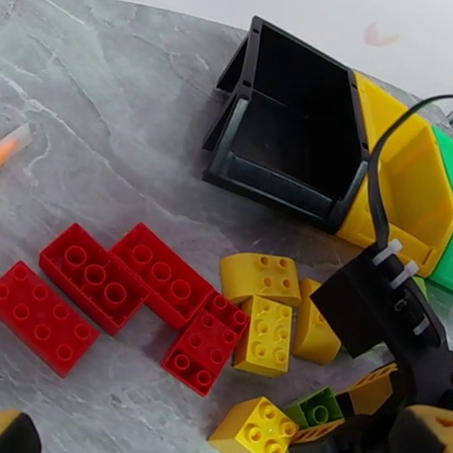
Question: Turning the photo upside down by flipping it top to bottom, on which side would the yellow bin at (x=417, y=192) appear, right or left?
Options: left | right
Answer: right

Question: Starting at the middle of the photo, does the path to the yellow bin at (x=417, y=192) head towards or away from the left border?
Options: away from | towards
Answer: away from

